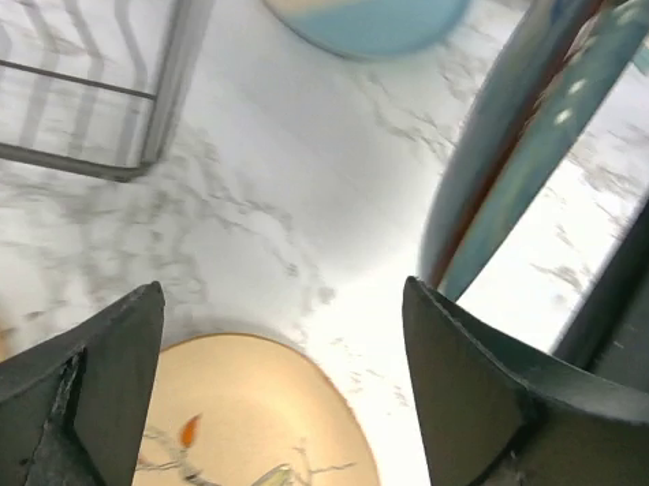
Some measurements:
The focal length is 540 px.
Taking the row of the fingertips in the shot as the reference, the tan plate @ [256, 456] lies below it.
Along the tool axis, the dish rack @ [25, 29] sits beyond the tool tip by 269 millimeters.
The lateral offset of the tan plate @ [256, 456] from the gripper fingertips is 18 millimeters to the left.
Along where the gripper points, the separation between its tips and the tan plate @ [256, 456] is 24 millimeters.
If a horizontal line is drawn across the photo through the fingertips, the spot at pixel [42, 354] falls below it.
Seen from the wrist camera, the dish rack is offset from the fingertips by 184 millimeters to the left.
